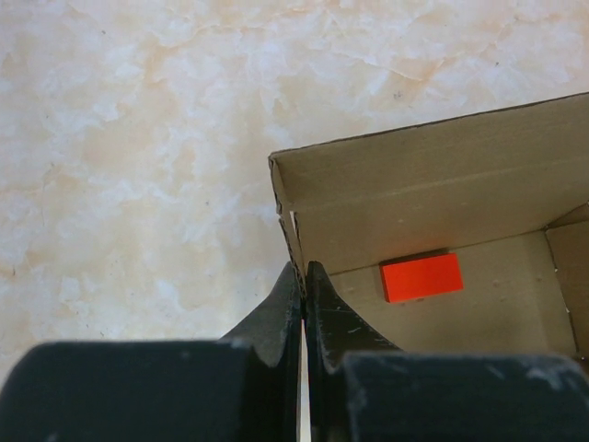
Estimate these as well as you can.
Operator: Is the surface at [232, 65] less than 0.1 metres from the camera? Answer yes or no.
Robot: no
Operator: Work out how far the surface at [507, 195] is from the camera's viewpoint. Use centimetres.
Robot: 18.9 centimetres
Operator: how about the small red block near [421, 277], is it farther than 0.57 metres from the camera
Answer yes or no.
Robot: no
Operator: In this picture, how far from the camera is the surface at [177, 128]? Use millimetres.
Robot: 294 millimetres
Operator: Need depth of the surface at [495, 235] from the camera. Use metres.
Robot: 0.260 metres
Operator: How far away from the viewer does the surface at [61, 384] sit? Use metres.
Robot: 0.032 metres
